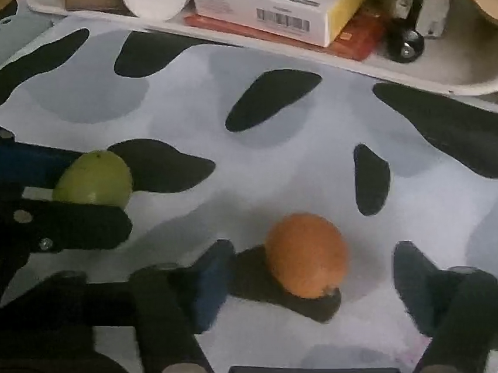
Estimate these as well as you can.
In camera-relative terms, what left/right, up/down and forward/back movement carries the small orange seen at (305, 249) to the position of the green fruit seen at (100, 176)? Answer in inches.

left: 3.2 / up: 1.0 / forward: 0.1

If the fingers spread to 1.6 inches, is the small orange seen at (305, 249) too wide for them? Return a boolean.

false

